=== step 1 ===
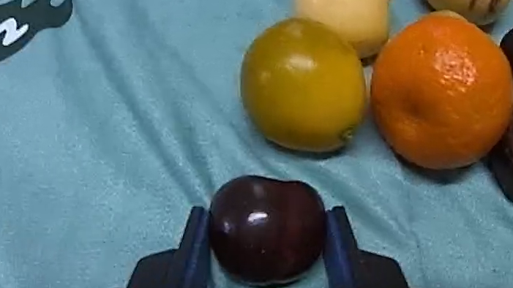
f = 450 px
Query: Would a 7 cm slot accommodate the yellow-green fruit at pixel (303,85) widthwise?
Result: Yes.
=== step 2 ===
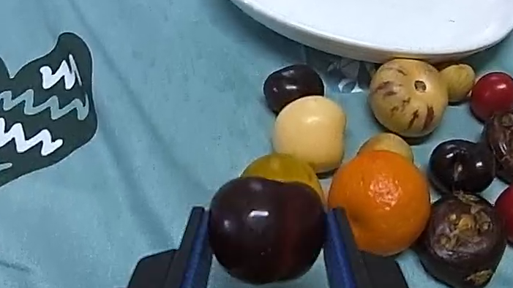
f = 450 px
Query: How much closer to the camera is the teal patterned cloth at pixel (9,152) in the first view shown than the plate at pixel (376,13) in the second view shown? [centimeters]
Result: 17.6 cm.
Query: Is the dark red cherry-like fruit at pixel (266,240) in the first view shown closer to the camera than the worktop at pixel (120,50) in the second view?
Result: Yes.
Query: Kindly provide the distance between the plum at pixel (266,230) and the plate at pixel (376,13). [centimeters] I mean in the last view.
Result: About 24.1 cm.
